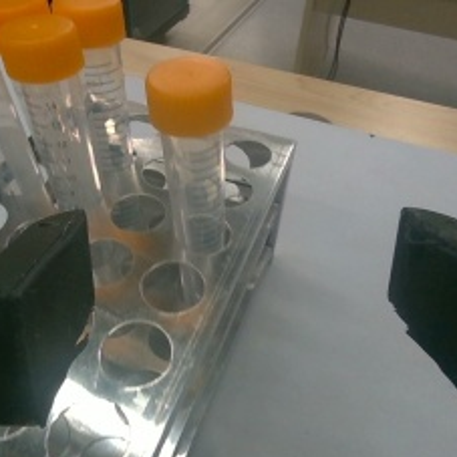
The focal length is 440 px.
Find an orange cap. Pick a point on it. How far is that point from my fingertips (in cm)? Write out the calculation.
Where the fingertips would meet: at (245, 267), depth ≈ 11.2 cm
Orange cap: at (188, 81), depth ≈ 10.1 cm
Forward = object depth − fingertip depth = 10.1 − 11.2 = -1.1 cm
Right of the fingertips ≈ -1.4 cm
Down from the fingertips ≈ -4.4 cm
Total distance = √(forward² + right² + down²) = √((-1.1)² + (-1.4)² + (-4.4)²) = 4.7 cm
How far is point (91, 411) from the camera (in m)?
0.10
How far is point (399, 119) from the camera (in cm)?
36.5
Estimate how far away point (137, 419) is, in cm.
10.4
